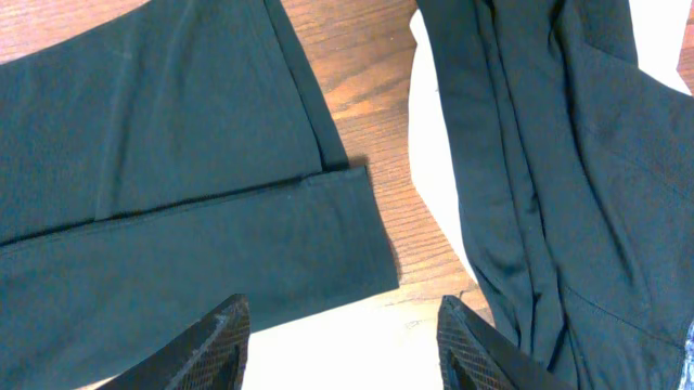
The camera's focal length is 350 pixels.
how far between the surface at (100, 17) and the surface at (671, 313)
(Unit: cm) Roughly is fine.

53

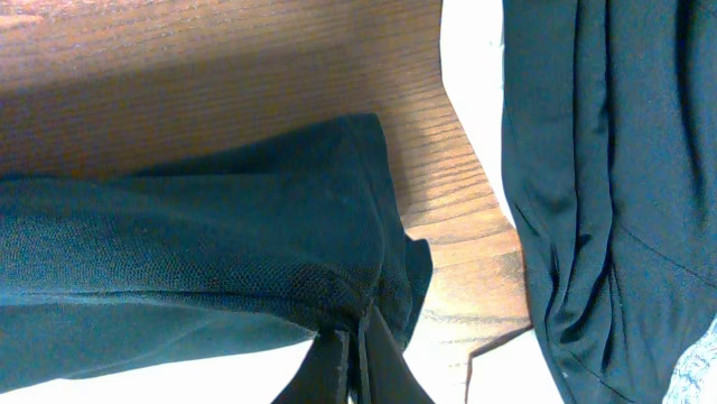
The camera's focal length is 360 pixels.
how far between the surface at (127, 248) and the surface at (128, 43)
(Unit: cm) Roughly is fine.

12

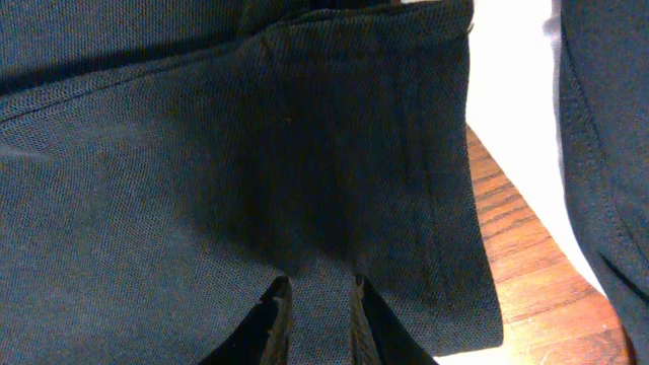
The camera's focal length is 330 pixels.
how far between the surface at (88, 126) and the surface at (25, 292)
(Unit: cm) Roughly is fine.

7

